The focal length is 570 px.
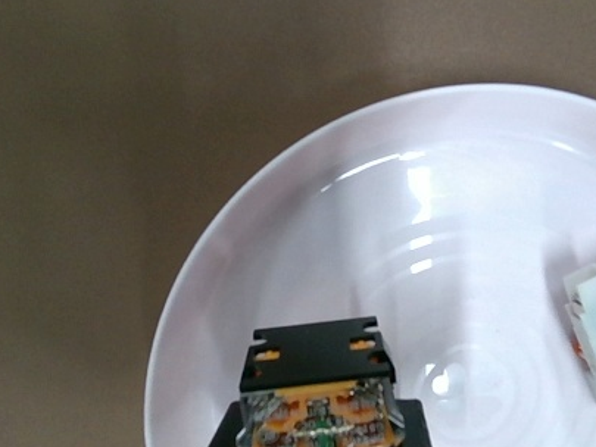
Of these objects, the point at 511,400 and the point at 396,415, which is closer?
the point at 396,415

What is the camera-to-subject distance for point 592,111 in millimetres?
140

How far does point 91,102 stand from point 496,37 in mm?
115

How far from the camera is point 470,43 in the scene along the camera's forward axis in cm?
15.7

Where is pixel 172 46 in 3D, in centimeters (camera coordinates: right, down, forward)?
(-3.4, -4.9, 16.1)

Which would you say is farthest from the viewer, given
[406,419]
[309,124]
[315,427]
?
[309,124]

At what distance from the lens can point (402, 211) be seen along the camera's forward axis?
0.162 meters

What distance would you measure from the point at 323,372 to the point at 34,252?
95mm

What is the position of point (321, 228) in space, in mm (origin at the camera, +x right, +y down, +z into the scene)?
(7, 1, 163)

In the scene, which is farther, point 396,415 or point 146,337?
point 146,337

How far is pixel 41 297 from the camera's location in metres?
0.173

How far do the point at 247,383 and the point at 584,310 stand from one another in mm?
91

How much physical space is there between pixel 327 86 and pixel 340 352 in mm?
74

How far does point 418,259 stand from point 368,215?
0.020m

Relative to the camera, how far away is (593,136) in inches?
5.80

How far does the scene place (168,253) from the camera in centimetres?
16.9

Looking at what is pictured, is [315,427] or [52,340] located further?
[52,340]

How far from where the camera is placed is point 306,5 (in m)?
0.158

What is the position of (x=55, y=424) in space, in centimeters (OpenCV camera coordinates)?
(-7.2, 6.0, 17.8)

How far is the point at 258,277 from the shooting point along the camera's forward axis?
6.51 inches

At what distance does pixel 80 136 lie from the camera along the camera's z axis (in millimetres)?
165

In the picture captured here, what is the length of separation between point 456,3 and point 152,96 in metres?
0.089

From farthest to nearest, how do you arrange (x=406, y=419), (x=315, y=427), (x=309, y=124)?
(x=309, y=124)
(x=406, y=419)
(x=315, y=427)
